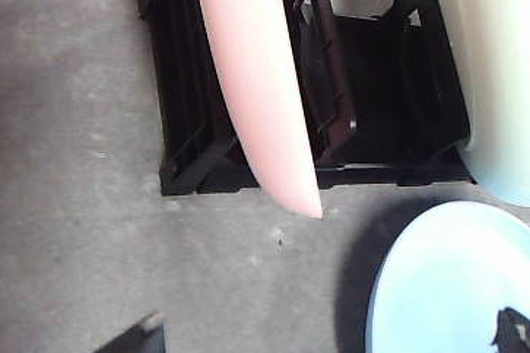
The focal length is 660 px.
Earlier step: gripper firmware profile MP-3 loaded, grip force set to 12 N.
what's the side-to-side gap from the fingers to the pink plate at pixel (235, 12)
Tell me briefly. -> Maybe 1.3 in left.
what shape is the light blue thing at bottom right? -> round, with a raised rim
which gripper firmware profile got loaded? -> The loaded profile was MP-3.
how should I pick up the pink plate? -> Pinch it across its thin edge and lift it straight out of its slot.
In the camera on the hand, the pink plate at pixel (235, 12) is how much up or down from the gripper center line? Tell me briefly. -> Target offset 1.7 in up.
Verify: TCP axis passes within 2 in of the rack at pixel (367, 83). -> Yes.
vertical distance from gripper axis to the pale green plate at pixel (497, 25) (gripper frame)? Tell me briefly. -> Roughly 1.1 in up.
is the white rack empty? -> no, and the rack is black
